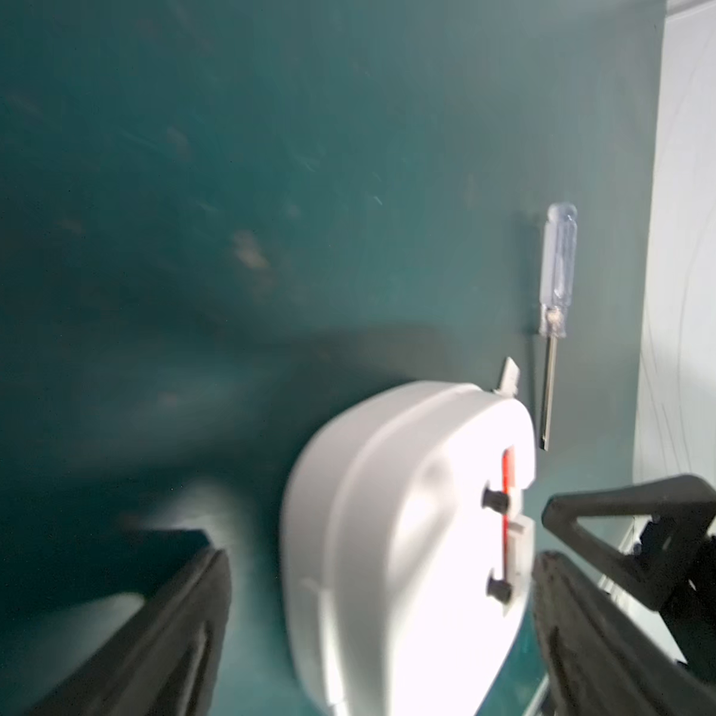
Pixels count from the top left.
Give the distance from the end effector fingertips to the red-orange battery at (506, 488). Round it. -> around 3 in
